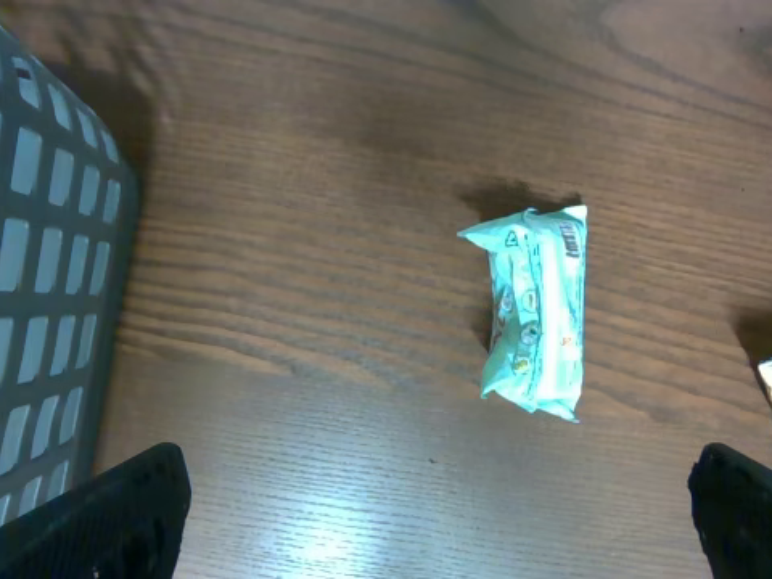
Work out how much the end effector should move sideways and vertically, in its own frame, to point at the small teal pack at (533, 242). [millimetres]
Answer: 53 mm to the right, 28 mm down.
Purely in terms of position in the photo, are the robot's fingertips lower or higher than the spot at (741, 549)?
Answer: Higher.
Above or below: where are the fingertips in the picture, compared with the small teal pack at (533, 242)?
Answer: Below.
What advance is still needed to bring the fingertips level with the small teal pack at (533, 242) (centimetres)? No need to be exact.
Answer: 19 cm.
